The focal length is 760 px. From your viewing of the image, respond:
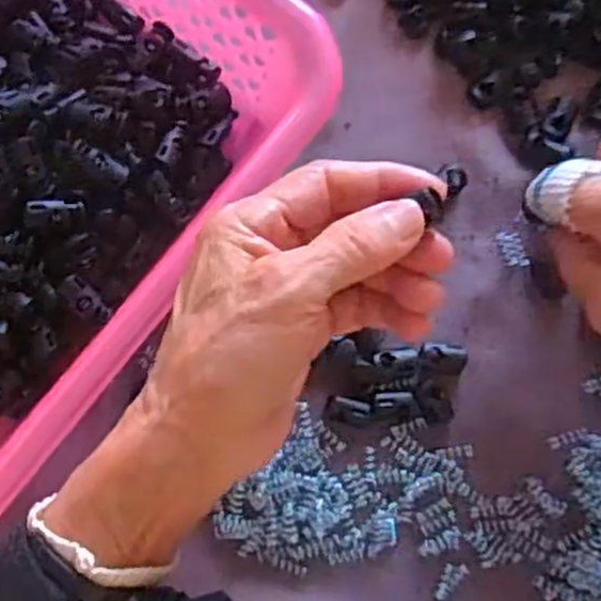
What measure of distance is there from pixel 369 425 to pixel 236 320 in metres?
0.149

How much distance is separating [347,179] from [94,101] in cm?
13.6

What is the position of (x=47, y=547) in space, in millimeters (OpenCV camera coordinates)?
(-85, 82, 246)

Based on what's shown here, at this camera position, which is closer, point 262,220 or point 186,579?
point 262,220

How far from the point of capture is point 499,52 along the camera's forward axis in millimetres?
378

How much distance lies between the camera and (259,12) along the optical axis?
0.312 metres

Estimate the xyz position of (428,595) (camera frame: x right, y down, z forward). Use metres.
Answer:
(0.056, 0.136, 0.368)

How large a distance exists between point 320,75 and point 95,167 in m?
0.105

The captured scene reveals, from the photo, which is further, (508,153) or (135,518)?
(508,153)

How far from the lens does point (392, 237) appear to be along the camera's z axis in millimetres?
254

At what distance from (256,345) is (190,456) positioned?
0.046m

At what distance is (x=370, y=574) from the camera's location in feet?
1.213

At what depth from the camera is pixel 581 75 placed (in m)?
0.386

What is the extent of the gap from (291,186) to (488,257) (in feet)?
0.478

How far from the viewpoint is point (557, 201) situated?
1.006 feet

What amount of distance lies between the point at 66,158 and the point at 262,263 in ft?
0.439

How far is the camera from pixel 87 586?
0.812 ft

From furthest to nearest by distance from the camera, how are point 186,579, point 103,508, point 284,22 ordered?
point 186,579 > point 284,22 > point 103,508

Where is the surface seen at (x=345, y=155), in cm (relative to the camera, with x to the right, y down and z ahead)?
(2.0, -7.3, 38.5)

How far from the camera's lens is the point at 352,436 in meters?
0.368

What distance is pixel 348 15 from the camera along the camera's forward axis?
38.6 centimetres

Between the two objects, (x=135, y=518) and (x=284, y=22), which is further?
(x=284, y=22)

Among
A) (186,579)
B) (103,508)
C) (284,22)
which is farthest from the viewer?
(186,579)
